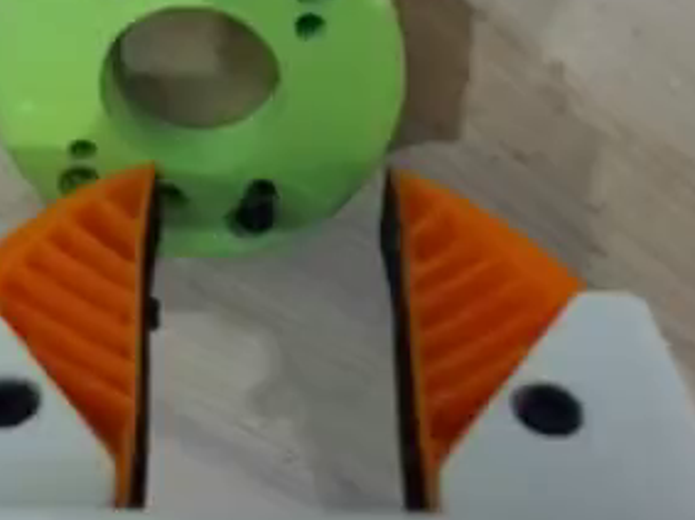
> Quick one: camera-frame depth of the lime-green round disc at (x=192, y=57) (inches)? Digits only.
8.0
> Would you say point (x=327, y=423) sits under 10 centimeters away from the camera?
No
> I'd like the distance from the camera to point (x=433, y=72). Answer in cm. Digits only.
21.3
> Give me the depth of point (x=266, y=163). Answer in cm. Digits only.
20.3
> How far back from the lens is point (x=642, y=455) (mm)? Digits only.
133
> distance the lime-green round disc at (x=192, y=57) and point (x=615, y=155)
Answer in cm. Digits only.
10.9
